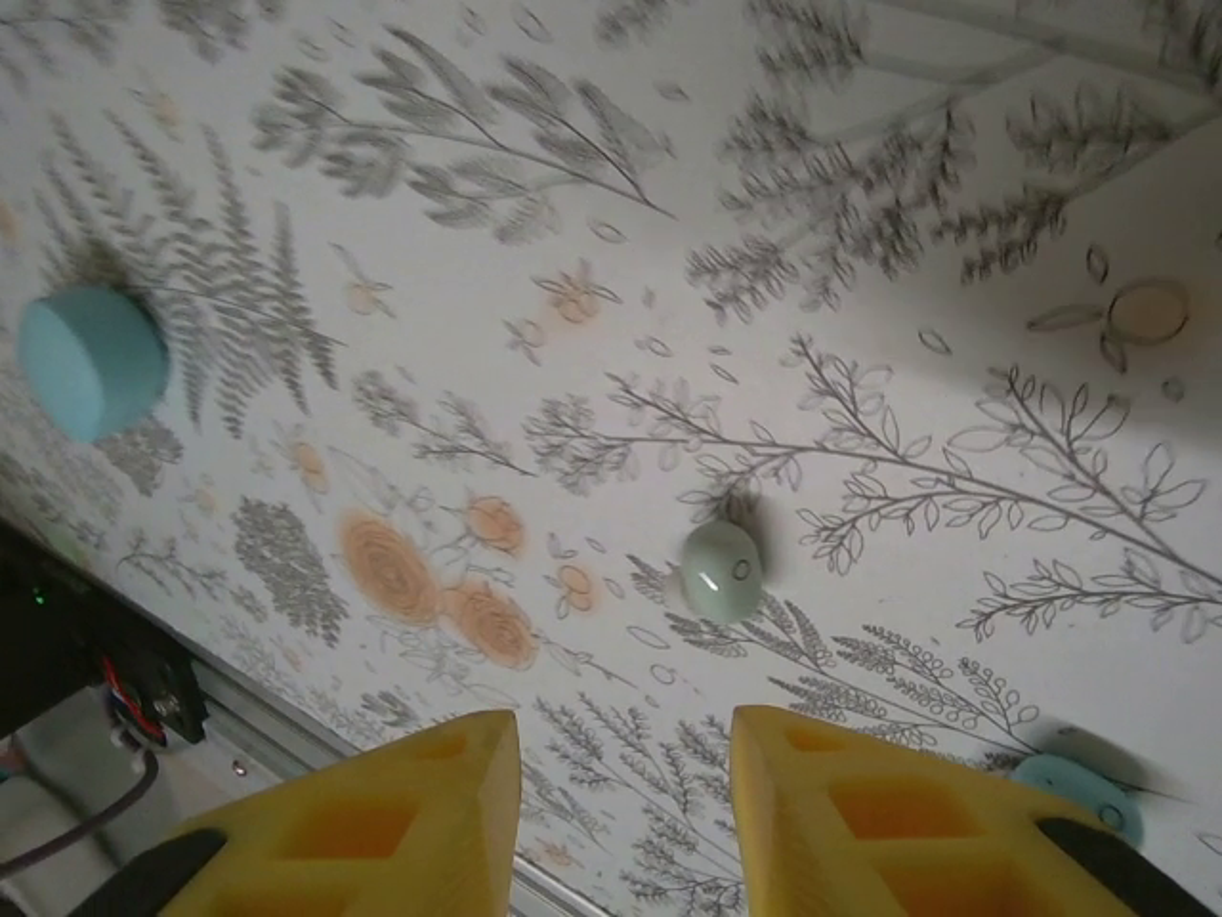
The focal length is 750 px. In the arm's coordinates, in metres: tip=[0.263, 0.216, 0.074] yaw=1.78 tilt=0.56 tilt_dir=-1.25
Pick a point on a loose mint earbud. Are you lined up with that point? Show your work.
Loose mint earbud: pixel (722, 570)
Where the gripper would land: (803, 499)
Gap right in the image: about -0.011 m
Gap up in the image: about -0.013 m
Image right, in the arm's axes = (cos(yaw), sin(yaw)) = (cos(1.78), sin(1.78)) = (-0.208, 0.978)
Image up, in the arm's axes = (-sin(yaw), cos(yaw)) = (-0.978, -0.208)
Move = gap right * image right + gap up * image up = -0.011 * (-0.208, 0.978) + (-0.013) * (-0.978, -0.208) = (0.015, -0.008) m
Goal = tip + move = (0.263, 0.216) + (0.015, -0.008) = (0.278, 0.208) m
Length of the move = sqrt(0.015^2 + (-0.008)^2) = 0.017 m
Lined up (within 0.02 m)? 0.017 < 0.02, so yes
